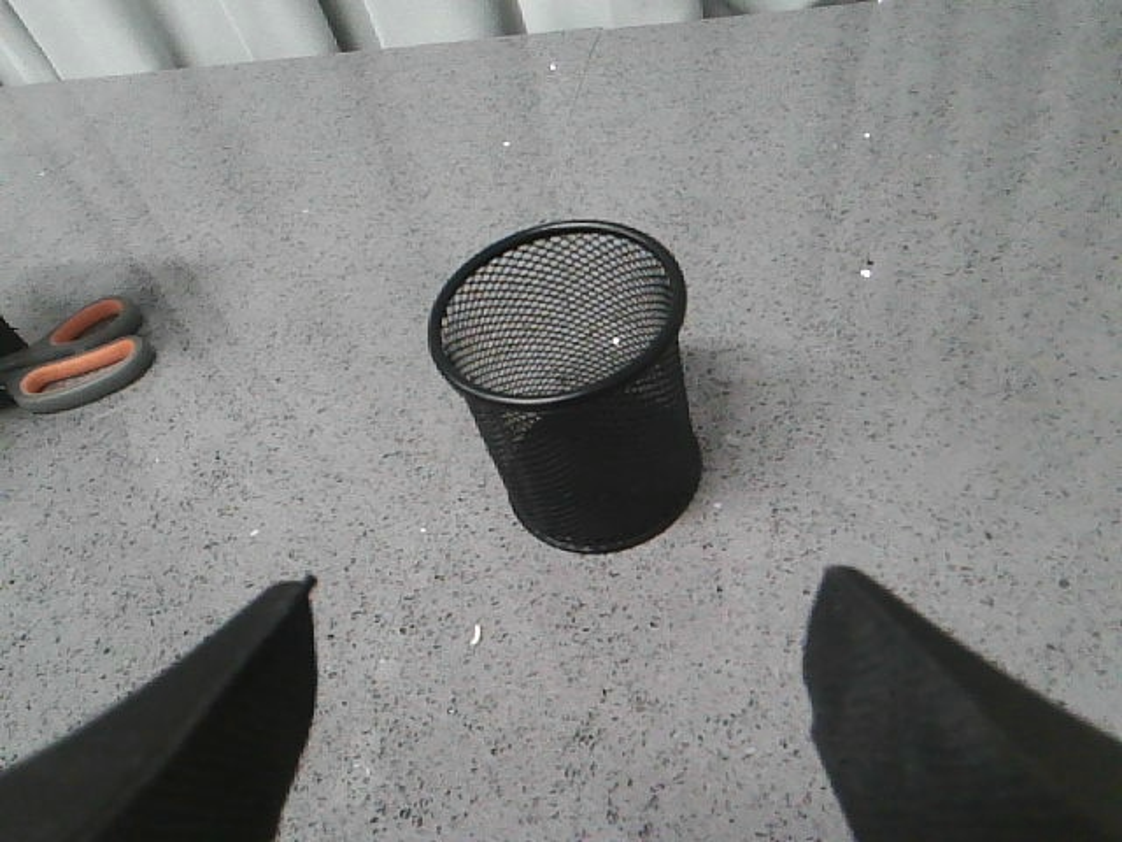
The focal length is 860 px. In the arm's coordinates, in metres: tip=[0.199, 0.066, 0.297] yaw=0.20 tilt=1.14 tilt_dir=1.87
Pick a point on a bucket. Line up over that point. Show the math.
Bucket: at (579, 441)
Spot straight below the gripper: below the image
Error right in the image ≈ -0.020 m
Error up in the image ≈ 0.129 m
Image right, in the arm's axes = (cos(yaw), sin(yaw)) = (cos(0.20), sin(0.20)) = (0.980, 0.199)
Image up, in the arm's axes = (-sin(yaw), cos(yaw)) = (-0.199, 0.980)
Move = error right · image right + error up · image up = -0.020 · (0.980, 0.199) + 0.129 · (-0.199, 0.980) = (-0.045, 0.122) m
Target = tip + move = (0.199, 0.066) + (-0.045, 0.122) = (0.154, 0.188) m
Distance to move = √((-0.045)² + 0.122²) = 0.130 m
Lined up before moving (within 0.02 m)? 0.130 ≥ 0.02, so no
